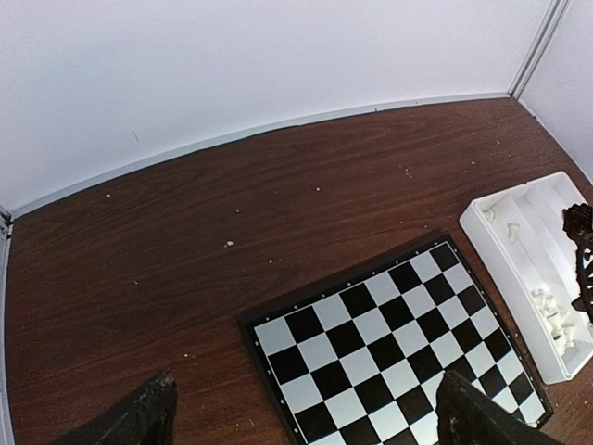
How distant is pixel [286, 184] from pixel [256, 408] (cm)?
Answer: about 28.3 centimetres
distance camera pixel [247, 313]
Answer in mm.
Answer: about 326 millimetres
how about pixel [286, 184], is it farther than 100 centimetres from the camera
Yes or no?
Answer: no
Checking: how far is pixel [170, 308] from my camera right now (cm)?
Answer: about 32.2 centimetres
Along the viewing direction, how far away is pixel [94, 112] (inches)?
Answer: about 13.8 inches
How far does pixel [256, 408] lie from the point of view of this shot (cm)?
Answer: about 27.4 centimetres
